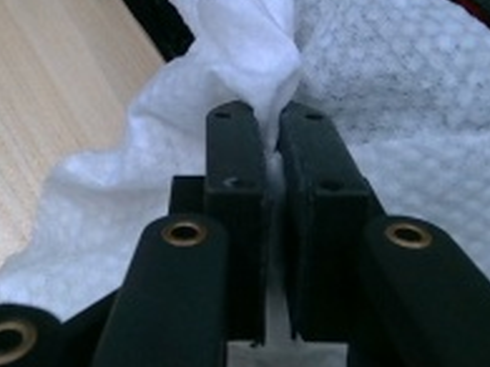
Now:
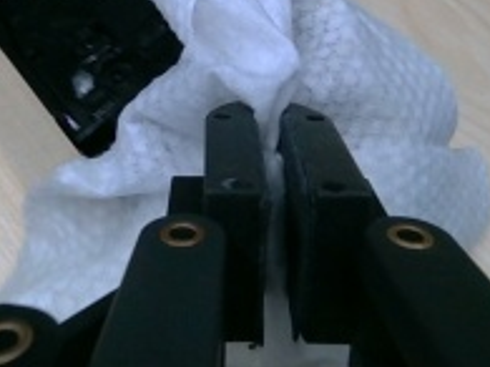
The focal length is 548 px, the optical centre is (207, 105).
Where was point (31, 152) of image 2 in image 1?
hidden
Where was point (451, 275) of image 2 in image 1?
on the gripper
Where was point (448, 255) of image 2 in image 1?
on the gripper
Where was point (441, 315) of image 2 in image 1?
on the gripper
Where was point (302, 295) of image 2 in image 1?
on the gripper
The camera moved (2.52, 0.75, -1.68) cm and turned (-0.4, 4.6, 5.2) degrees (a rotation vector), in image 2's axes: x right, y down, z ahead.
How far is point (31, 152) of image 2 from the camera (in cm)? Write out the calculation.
In image 1: hidden, so can't triangulate
Estimated depth: about 16.2 cm
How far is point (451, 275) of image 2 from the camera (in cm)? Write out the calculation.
In image 1: it moves with the camera, so can't triangulate
Estimated depth: about 5.9 cm
